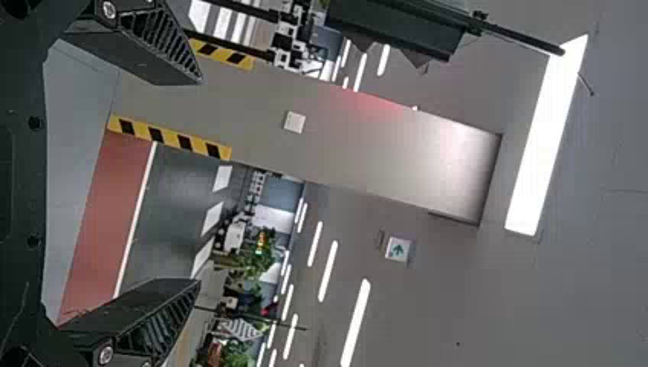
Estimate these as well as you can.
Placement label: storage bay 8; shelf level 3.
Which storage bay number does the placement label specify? Storage bay 8
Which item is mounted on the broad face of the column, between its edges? A small white square plate is mounted on the face of the column.
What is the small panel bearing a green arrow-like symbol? A directional sign
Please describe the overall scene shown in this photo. The photo shows a large indoor space viewed sideways, with a broad grey column crossing the frame and rows of bright linear lights on the ceiling. Green plants and assorted items appear in the background, and the floor has red and dark grey areas with white markings. Dark ribbed parts of the gripper are visible along the left side.
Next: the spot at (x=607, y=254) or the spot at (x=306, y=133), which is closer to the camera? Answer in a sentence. The nearer one is the spot at (x=607, y=254).
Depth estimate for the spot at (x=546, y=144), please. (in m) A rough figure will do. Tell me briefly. Depth: 2.0 m.
